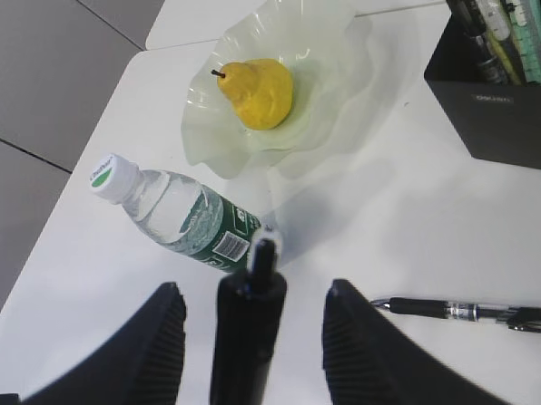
(1) Poking the pen holder at 497,120 so it moves toward the image's vertical centre line: left or right side?
Solution: right
(2) Would a gripper starting at the right edge of the image have more or less risk of hitting the pen holder at 497,120 than one at the left edge?
Solution: more
